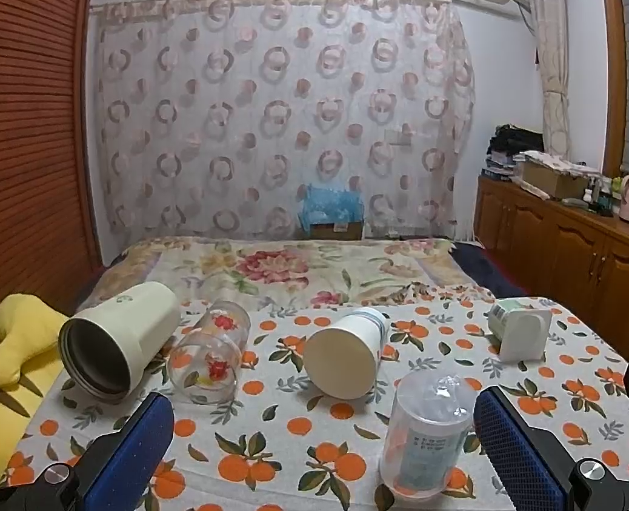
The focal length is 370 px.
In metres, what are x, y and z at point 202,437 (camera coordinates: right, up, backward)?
(-0.096, -0.151, -0.276)

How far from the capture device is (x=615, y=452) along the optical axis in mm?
223

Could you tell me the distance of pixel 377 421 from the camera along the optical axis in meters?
0.299

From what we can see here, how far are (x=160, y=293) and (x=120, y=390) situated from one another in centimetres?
11.9

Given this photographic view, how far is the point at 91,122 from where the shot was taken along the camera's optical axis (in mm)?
1893

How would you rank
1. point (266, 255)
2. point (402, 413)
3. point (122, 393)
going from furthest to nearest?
1. point (266, 255)
2. point (122, 393)
3. point (402, 413)

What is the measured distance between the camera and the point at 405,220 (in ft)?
7.525

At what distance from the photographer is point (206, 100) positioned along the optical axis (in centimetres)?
198.9

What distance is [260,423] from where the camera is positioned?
296 mm

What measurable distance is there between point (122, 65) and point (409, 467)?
241.3cm

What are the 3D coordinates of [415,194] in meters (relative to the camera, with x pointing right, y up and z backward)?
(0.623, 0.383, -2.246)

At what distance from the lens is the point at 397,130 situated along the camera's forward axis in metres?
2.136

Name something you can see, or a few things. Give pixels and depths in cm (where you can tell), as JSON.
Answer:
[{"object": "striped paper cup", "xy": [348, 355], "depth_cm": 31.4}, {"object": "cream steel-lined tumbler", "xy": [117, 337], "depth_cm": 28.6}, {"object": "clear plastic cup", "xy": [426, 434]}, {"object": "yellow plush toy", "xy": [5, 379]}, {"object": "floral blanket", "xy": [302, 264], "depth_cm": 136.2}, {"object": "flowered glass", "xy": [211, 355]}]

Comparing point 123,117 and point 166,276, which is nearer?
point 166,276

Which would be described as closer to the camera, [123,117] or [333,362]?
[333,362]

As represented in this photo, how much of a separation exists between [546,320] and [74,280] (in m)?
1.304

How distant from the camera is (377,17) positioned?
189.7 centimetres

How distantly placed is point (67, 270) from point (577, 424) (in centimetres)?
133.2
